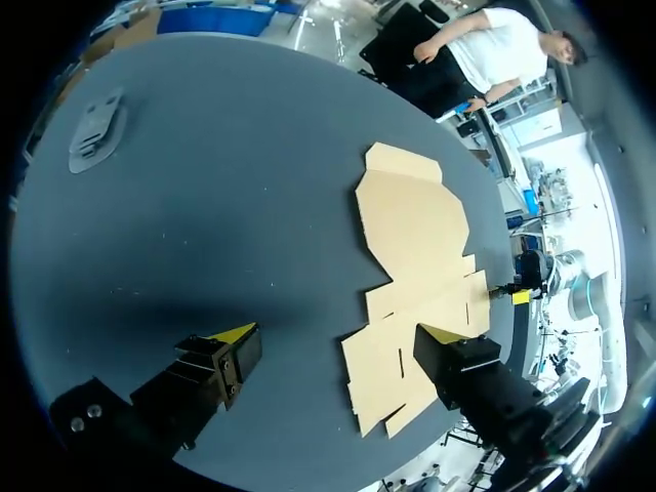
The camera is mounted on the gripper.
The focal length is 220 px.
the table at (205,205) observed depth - 15.7 centimeters.
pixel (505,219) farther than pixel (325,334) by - 41.5 centimeters.
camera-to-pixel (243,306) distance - 16.3 centimeters.
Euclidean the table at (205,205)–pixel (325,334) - 16.1 centimeters.
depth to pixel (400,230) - 27.1 centimeters.
